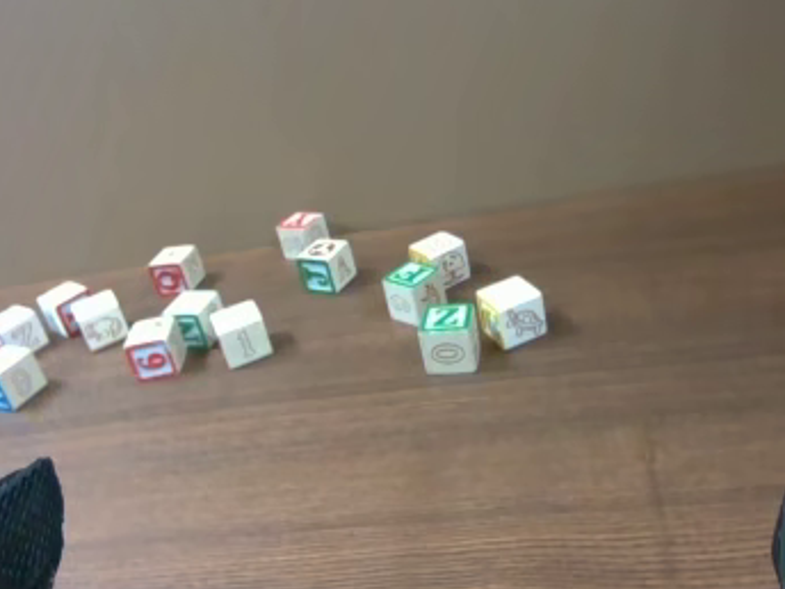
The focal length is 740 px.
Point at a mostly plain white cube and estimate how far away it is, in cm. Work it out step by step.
Location: (238, 334)
Opposite edges: (231, 306), (251, 361)
Apparent size = sqrt((251 - 231)^2 + (361 - 306)^2) = 59 px
Actual size: about 3.9 cm
Depth = focal length * actual size / apparent size = 740 * 3.9 / 59 = 48.9 cm
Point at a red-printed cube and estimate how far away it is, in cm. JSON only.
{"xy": [154, 352], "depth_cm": 48.6}
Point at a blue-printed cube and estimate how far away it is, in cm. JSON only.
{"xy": [3, 375], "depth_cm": 47.9}
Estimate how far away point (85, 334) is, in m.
0.532
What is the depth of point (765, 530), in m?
0.298
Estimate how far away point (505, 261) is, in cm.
54.2
